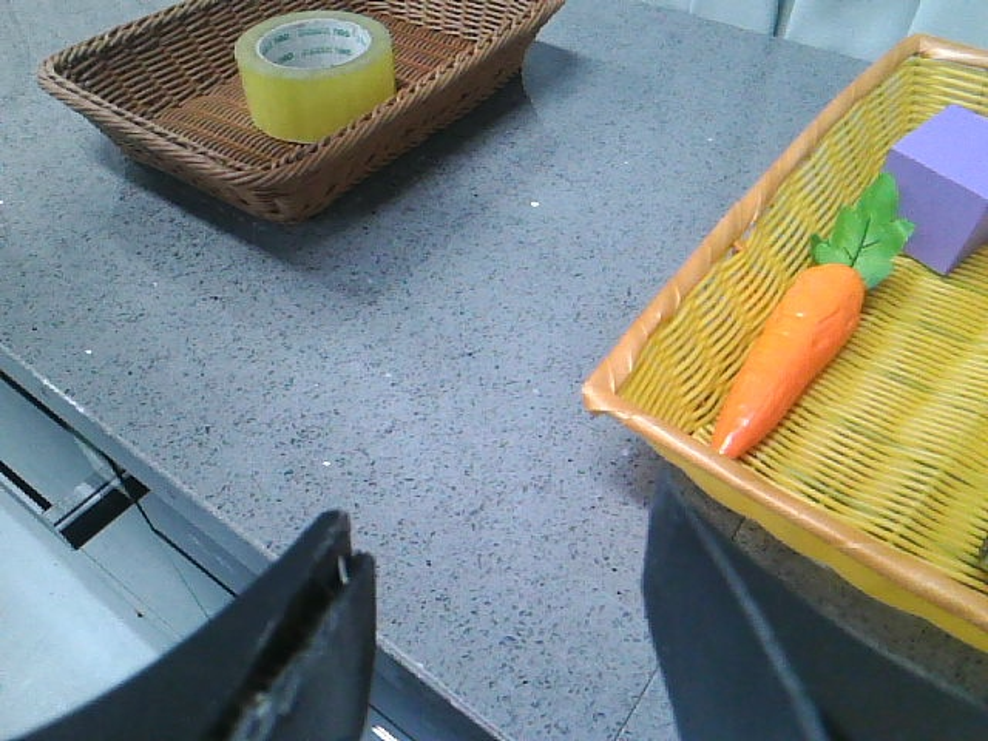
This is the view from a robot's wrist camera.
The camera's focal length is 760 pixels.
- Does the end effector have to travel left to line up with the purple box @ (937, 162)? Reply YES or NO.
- NO
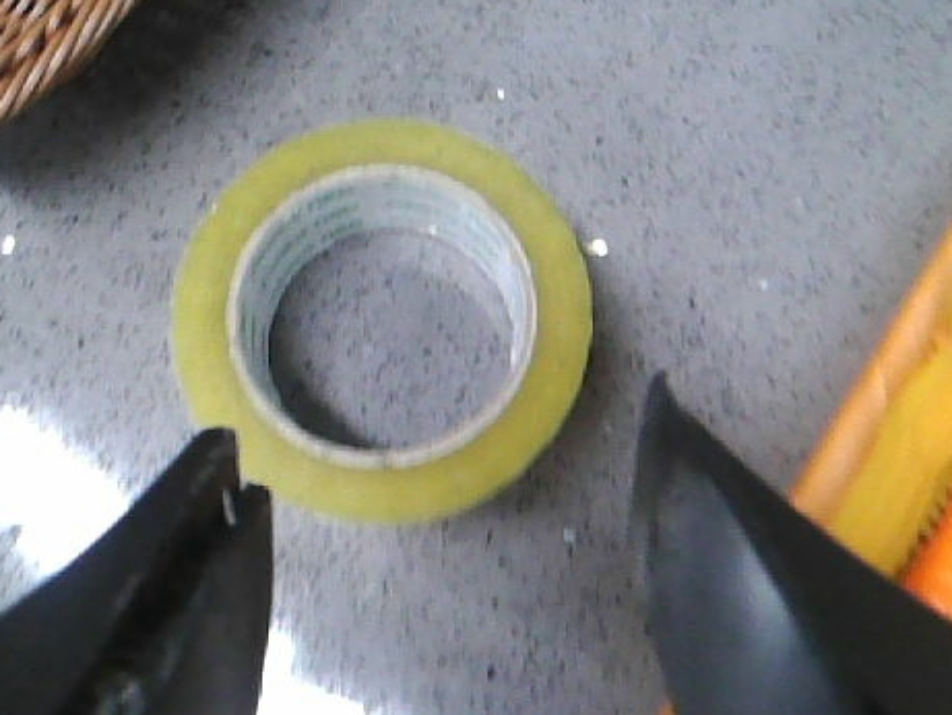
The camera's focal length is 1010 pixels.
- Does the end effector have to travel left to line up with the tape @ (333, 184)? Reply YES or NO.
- YES
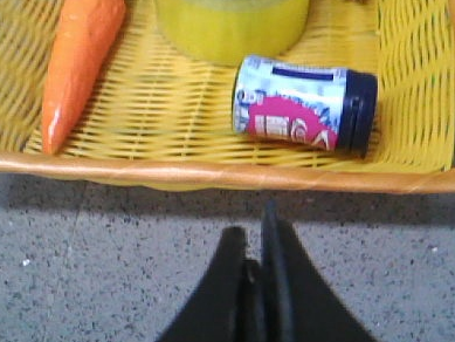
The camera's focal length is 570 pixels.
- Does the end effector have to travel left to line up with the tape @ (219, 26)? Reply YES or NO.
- YES
